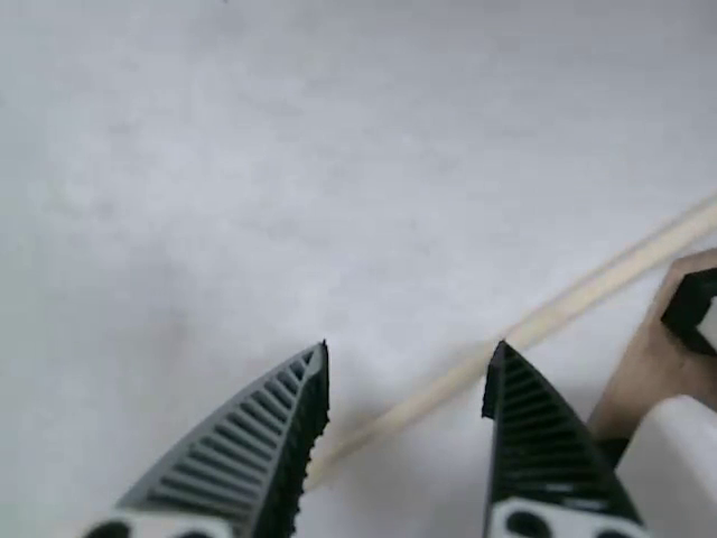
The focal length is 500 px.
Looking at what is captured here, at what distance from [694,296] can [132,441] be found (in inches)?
6.54

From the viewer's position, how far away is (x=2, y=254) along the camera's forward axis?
0.143m

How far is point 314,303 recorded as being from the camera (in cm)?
13.9

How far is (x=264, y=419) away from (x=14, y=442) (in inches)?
4.75

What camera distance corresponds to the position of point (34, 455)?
16.9cm

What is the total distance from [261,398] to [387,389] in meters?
0.050

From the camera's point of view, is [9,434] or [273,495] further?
[9,434]

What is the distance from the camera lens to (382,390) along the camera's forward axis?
14.7 centimetres

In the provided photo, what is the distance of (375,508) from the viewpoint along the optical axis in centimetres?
16.2

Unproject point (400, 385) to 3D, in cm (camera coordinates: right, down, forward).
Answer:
(1.2, 3.3, 14.6)

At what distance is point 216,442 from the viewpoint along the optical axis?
0.093 meters

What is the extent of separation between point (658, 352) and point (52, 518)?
0.205 meters

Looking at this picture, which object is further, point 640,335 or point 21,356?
point 21,356

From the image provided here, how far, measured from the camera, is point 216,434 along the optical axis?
95 millimetres

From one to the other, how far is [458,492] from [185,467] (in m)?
0.097

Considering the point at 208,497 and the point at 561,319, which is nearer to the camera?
the point at 208,497

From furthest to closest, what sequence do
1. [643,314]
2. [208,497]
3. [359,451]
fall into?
[359,451] > [643,314] > [208,497]

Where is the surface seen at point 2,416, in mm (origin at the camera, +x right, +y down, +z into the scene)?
(-116, 47, 164)

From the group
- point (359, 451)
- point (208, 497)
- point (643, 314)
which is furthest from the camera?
point (359, 451)

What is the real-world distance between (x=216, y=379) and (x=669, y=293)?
12.5 centimetres

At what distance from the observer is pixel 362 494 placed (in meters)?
0.160

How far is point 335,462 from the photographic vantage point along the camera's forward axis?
15.6 cm

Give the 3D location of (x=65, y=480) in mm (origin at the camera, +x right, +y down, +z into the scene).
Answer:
(-100, 71, 172)
